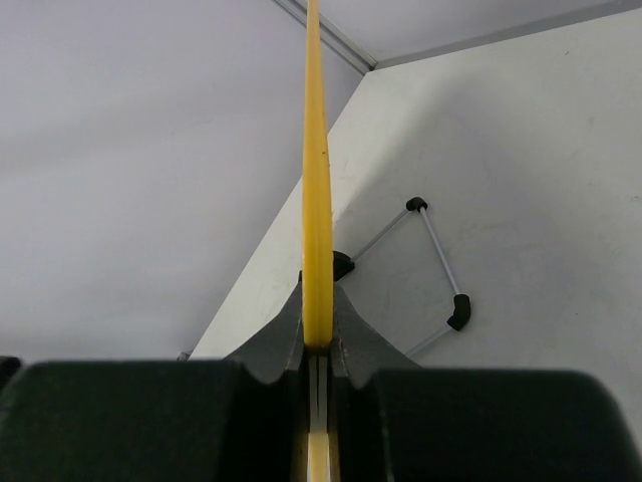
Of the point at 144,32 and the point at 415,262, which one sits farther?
the point at 144,32

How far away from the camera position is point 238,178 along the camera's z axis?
30.20 inches

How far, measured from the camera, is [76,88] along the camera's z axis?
0.645 m

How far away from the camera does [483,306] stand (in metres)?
0.269

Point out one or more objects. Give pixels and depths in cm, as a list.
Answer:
- yellow strip [317, 171]: 8.7 cm

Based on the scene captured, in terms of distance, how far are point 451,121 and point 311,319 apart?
0.381 meters

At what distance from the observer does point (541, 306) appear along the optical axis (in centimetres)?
23.4

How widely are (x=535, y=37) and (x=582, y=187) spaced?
19.8 cm

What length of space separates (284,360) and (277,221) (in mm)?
695

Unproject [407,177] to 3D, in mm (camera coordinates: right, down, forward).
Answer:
(95, -77, 435)

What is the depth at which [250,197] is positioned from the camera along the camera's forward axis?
786mm

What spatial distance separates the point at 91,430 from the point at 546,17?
494 mm

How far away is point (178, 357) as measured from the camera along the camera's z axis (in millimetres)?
849

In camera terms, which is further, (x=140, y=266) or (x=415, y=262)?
(x=140, y=266)

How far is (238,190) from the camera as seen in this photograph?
774 millimetres

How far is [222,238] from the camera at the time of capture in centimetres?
79.5

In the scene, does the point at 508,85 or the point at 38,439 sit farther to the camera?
the point at 508,85

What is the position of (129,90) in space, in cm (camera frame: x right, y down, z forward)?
(-33.1, -26.8, 66.8)
